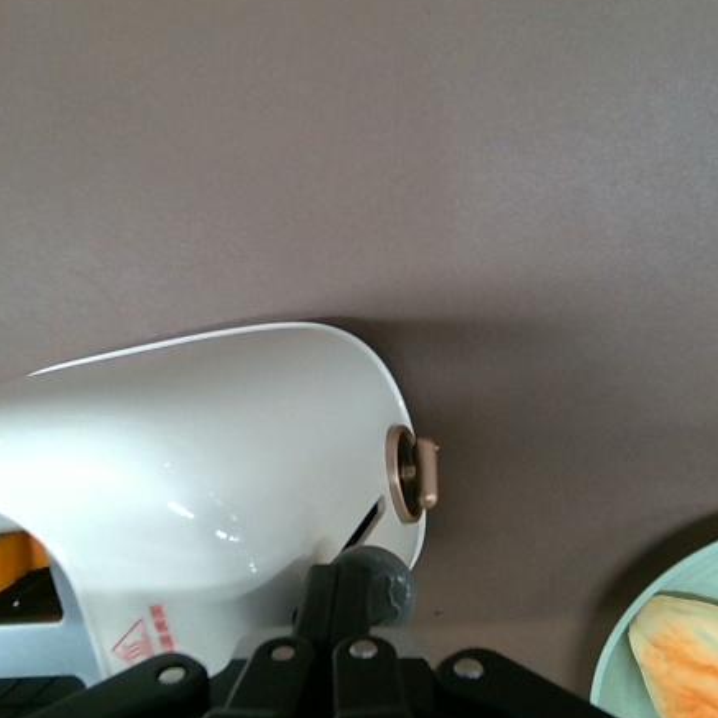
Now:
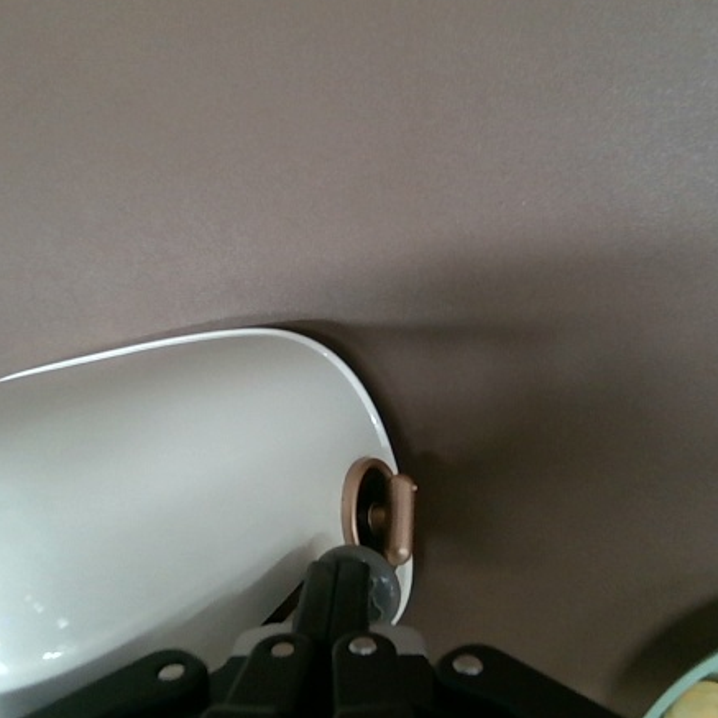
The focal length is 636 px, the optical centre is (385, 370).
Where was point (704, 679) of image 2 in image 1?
[658, 593]
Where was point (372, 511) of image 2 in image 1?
[404, 468]
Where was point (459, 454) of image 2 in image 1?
[461, 426]
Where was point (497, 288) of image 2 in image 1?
[495, 290]
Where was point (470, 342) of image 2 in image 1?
[473, 334]
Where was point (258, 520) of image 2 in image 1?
[340, 461]
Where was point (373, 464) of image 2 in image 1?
[403, 430]
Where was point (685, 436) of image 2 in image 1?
[641, 405]
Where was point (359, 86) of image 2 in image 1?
[384, 126]
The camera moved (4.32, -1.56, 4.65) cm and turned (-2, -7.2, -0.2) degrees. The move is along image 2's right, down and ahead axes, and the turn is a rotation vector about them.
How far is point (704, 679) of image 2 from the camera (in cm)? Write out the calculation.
Same point in image 1: (658, 593)
Lens distortion: small
Corrected for the turn = (658, 593) rotated by (2, 7.2, 0.2) degrees = (754, 583)
Disparity in y = 583 − 679 = -96 px
Pixels from centre = 583 − 370 = 213 px
Depth = (focal length × move down − pixels from centre × move ahead) / disparity = (636 × (-1.56) − 213 × 4.65) / (-96) = (-992.16 − 990.45) / (-96) = -1982.61 / (-96) = 20.7 cm
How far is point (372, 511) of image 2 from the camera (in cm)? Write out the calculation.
Same point in image 1: (404, 468)
Lens distortion: small
Corrected for the turn = (404, 468) rotated by (2, 7.2, 0.2) degrees = (484, 447)
Disparity in x = 484 − 372 = 112 px
Pixels from centre = 484 − 385 = 99 px
Depth = (focal length × move right − pixels from centre × move ahead) / disparity = (636 × 4.32 − 99 × 4.65) / 112 = (2747.52 − 460.35) / 112 = 2287.17 / 112 = 20.4 cm
